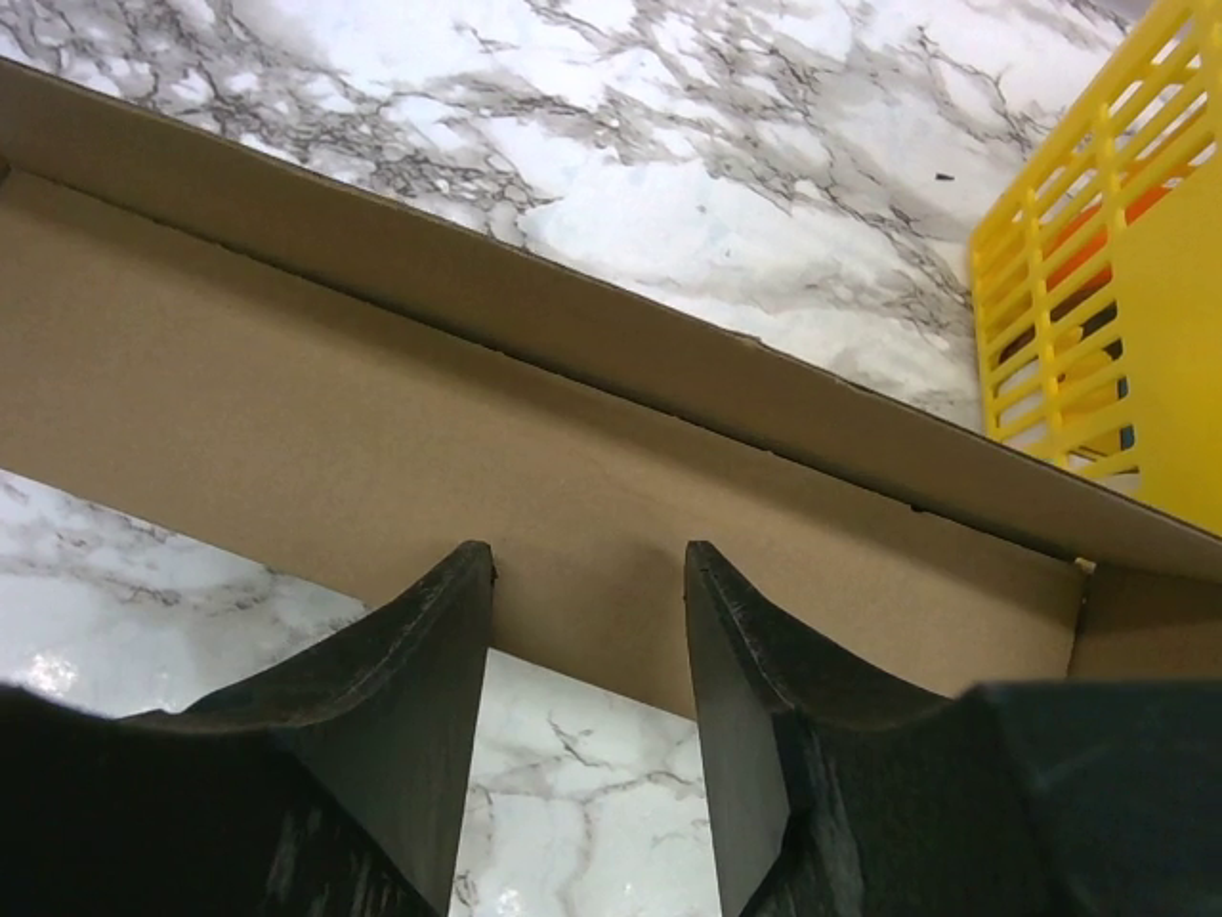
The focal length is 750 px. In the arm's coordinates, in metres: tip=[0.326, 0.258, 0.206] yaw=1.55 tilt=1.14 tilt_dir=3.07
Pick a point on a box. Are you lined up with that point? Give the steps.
Box: pixel (260, 358)
Where the gripper would land if lowered straight down: (583, 566)
Gap right in the picture ≈ -0.069 m
Gap up in the picture ≈ 0.044 m
Picture right, in the arm's axes = (cos(yaw), sin(yaw)) = (cos(1.55), sin(1.55)) = (0.021, 1.000)
Picture up, in the arm's axes = (-sin(yaw), cos(yaw)) = (-1.000, 0.021)
Move = gap right × picture right + gap up × picture up = -0.069 × (0.021, 1.000) + 0.044 × (-1.000, 0.021) = (-0.045, -0.068) m
New position = tip + move = (0.326, 0.258) + (-0.045, -0.068) = (0.281, 0.190) m
Length of the move = √((-0.045)² + (-0.068)²) = 0.082 m
Lined up (within 0.02 m)? 0.082 ≥ 0.02, so no
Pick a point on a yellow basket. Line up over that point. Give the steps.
Yellow basket: pixel (1096, 256)
Where the gripper would land if lowered straight down: (583, 566)
Gap right in the picture ≈ 0.198 m
Gap up in the picture ≈ 0.126 m
Picture right, in the arm's axes = (cos(yaw), sin(yaw)) = (cos(1.55), sin(1.55)) = (0.021, 1.000)
Picture up, in the arm's axes = (-sin(yaw), cos(yaw)) = (-1.000, 0.021)
Move = gap right × picture right + gap up × picture up = 0.198 × (0.021, 1.000) + 0.126 × (-1.000, 0.021) = (-0.122, 0.201) m
New position = tip + move = (0.326, 0.258) + (-0.122, 0.201) = (0.204, 0.459) m
Length of the move = √((-0.122)² + 0.201²) = 0.235 m
Lined up before the move (within 0.02 m)? 0.235 ≥ 0.02, so no
